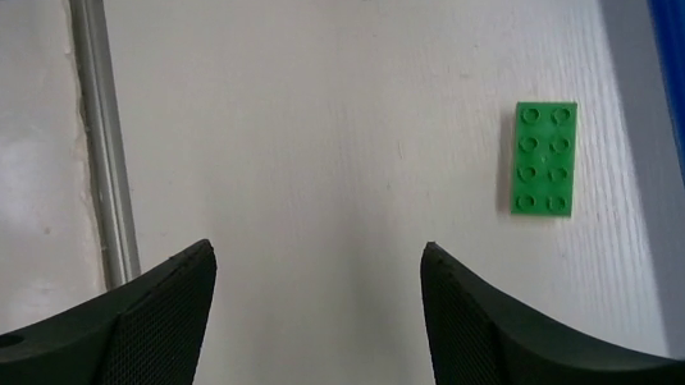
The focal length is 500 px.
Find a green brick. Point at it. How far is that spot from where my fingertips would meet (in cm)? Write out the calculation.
Where the fingertips would meet: at (315, 254), depth ≈ 14.9 cm
Green brick: at (546, 125), depth ≈ 27.4 cm
Forward = object depth − fingertip depth = 27.4 − 14.9 = 12.5 cm
Right of the fingertips ≈ 12.1 cm
Down from the fingertips ≈ -5.6 cm
Straight-line distance = √(forward² + right² + down²) = √(12.5² + 12.1² + (-5.6)²) = 18.3 cm
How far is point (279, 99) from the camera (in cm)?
34.7
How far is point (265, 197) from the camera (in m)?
0.351
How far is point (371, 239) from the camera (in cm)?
33.1
